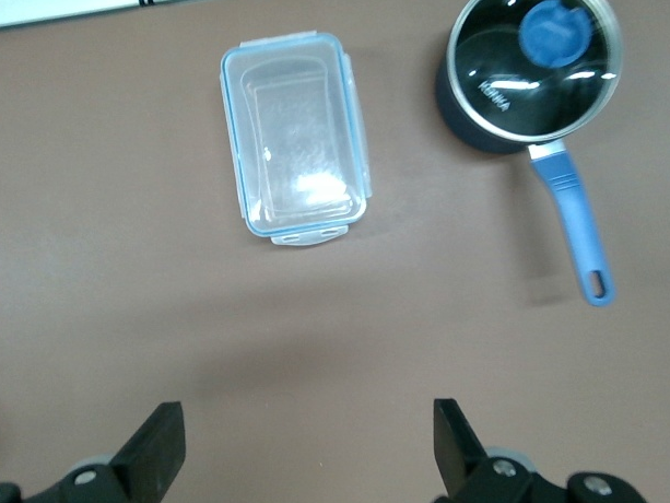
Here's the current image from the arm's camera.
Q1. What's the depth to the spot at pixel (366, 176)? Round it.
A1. 0.46 metres

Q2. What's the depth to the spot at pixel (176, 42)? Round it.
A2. 0.52 metres

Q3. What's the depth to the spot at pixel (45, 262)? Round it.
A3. 0.53 metres

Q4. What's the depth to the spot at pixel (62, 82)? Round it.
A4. 0.52 metres

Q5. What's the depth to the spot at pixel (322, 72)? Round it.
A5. 0.46 metres

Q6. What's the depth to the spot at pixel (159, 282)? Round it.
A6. 0.52 metres

